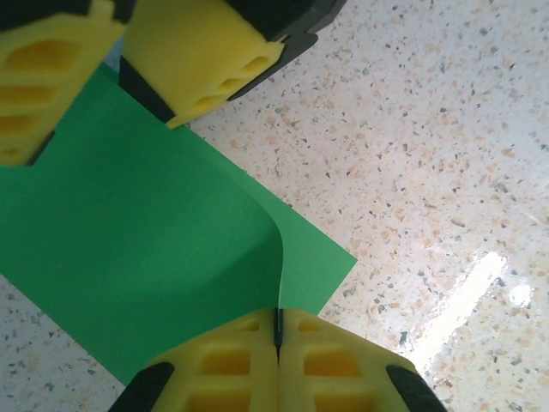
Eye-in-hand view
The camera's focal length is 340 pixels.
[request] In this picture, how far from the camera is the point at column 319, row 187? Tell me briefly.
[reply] The point at column 319, row 187 sits 148 mm from the camera.
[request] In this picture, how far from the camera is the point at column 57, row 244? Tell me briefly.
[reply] The point at column 57, row 244 sits 143 mm from the camera.
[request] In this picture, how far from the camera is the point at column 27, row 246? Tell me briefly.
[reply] The point at column 27, row 246 sits 143 mm from the camera.
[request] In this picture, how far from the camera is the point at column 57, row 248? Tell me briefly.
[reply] The point at column 57, row 248 sits 142 mm from the camera.
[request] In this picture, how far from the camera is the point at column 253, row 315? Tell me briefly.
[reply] The point at column 253, row 315 sits 84 mm from the camera.
